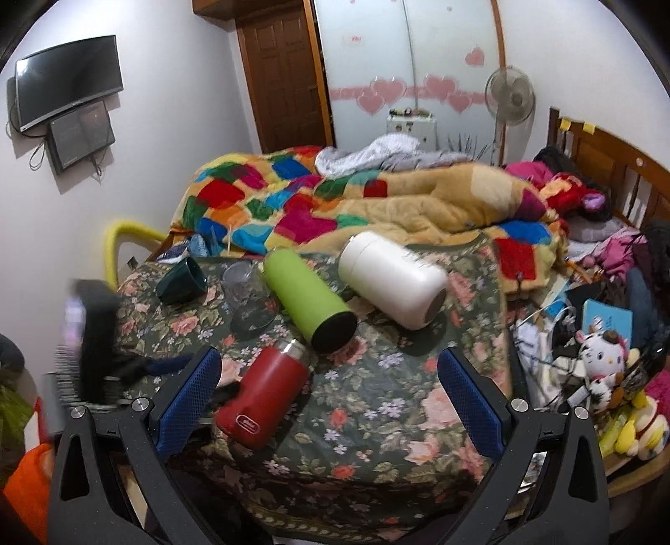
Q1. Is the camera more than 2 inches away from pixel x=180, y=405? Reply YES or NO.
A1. YES

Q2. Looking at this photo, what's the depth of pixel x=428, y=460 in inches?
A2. 7.7

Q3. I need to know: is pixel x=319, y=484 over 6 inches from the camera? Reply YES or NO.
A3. YES

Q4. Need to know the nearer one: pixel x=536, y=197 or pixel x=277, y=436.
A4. pixel x=277, y=436

